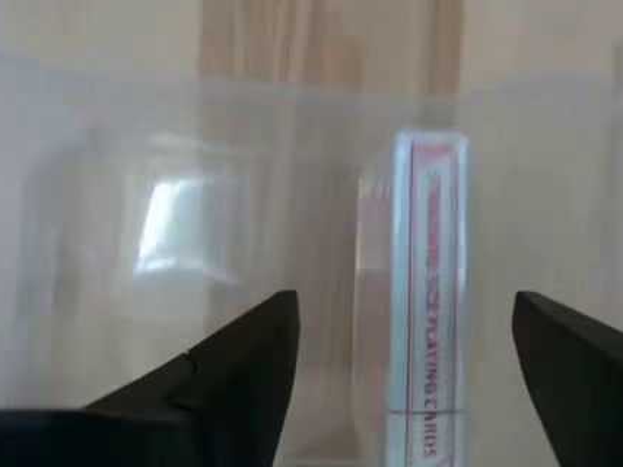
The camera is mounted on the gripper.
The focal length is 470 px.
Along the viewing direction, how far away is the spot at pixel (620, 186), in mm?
183mm.
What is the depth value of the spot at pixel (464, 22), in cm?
18.6cm.
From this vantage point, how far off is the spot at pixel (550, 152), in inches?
7.2in.
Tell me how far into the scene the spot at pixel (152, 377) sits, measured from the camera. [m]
0.069m.
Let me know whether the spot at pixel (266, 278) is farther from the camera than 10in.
No.
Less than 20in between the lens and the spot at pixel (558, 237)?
Yes.
